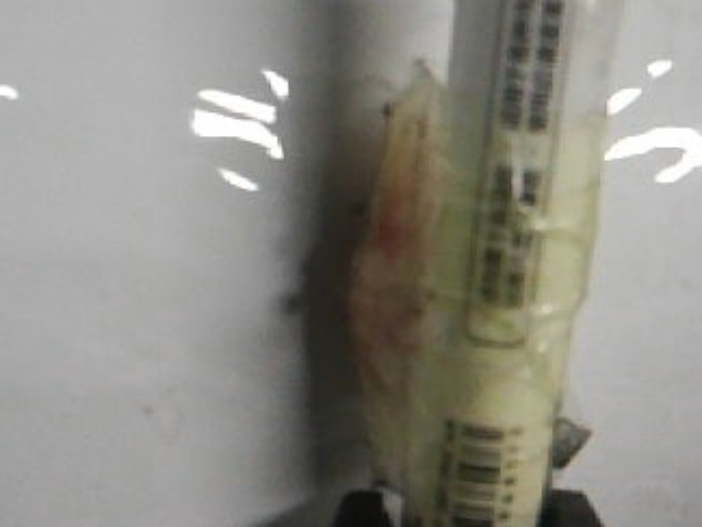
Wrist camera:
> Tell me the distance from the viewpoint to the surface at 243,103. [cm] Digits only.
11.2
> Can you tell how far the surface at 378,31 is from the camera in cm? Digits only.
11.5
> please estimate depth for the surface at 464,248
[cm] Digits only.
9.1
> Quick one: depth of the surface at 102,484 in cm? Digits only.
12.0
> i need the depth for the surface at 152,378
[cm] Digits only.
11.8
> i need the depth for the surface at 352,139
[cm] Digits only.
11.8
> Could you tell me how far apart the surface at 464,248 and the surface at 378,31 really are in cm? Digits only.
3.5
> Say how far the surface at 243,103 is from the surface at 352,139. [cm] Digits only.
1.3
